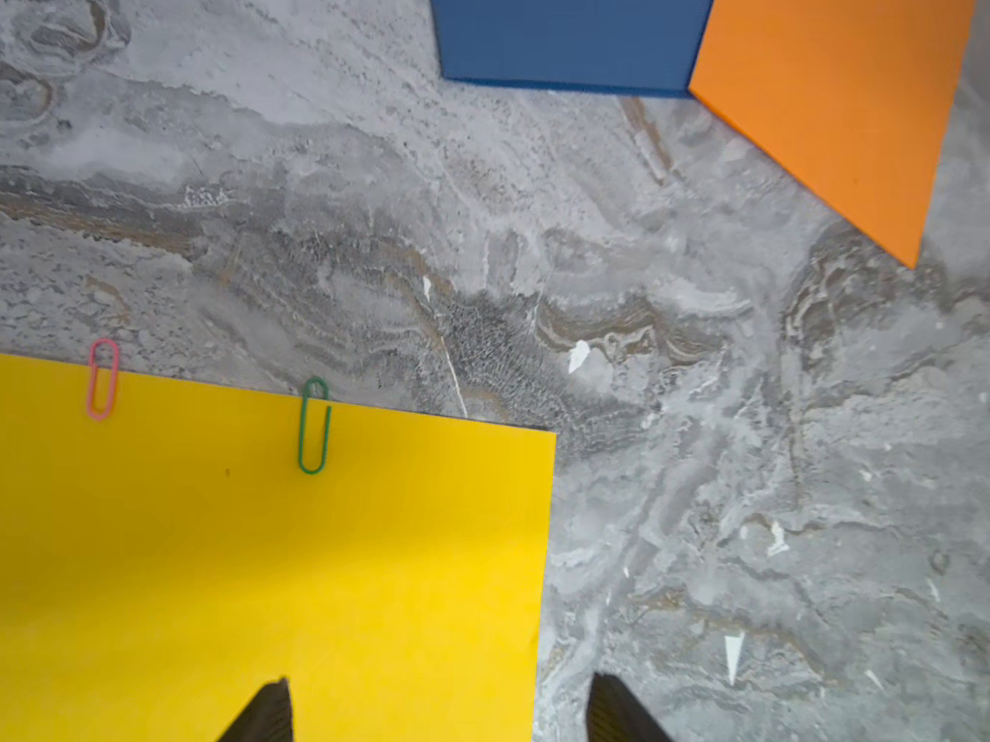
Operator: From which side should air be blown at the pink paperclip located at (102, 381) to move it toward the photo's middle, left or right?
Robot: left
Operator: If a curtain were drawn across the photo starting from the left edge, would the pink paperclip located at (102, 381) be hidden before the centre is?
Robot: yes
